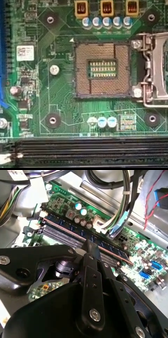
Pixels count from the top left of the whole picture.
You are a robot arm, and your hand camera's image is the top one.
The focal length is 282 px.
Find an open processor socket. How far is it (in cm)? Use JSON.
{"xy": [102, 70], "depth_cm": 21.0}
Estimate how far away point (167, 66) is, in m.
0.210
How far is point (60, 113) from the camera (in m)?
0.213
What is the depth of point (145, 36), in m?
0.205
